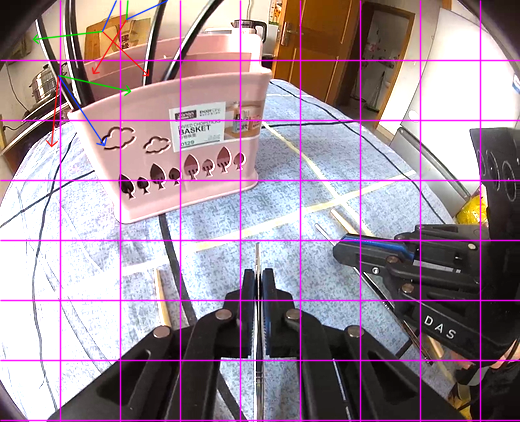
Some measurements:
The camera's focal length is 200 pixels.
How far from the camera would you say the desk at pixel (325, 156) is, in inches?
9.3 inches
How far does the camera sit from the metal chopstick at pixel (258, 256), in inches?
5.4 inches
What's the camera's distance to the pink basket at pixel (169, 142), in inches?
4.8 inches
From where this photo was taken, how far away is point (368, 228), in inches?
6.9 inches
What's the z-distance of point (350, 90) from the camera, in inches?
93.9 inches
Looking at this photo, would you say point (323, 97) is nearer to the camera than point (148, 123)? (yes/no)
no
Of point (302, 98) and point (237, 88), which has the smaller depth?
point (237, 88)
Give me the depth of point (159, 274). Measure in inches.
5.1 inches
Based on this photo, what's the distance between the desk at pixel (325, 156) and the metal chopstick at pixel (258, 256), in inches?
6.7 inches
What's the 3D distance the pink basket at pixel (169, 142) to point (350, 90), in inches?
134.8 inches
